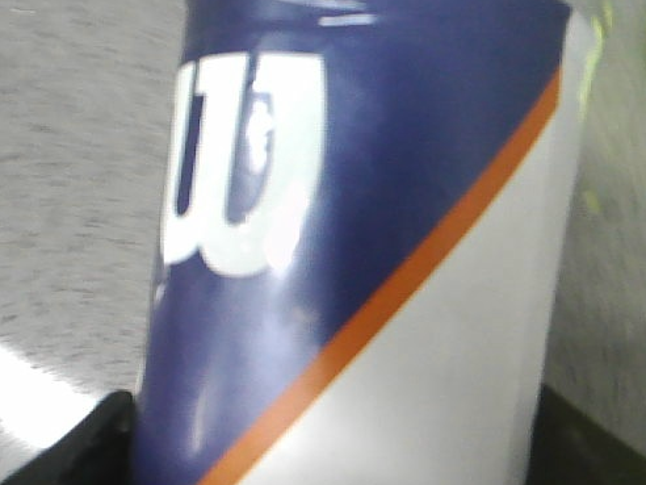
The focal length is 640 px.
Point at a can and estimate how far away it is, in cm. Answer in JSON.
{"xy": [376, 125], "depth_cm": 8.3}
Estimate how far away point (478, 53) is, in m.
0.084
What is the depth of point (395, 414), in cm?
8.7
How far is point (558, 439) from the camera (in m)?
0.091
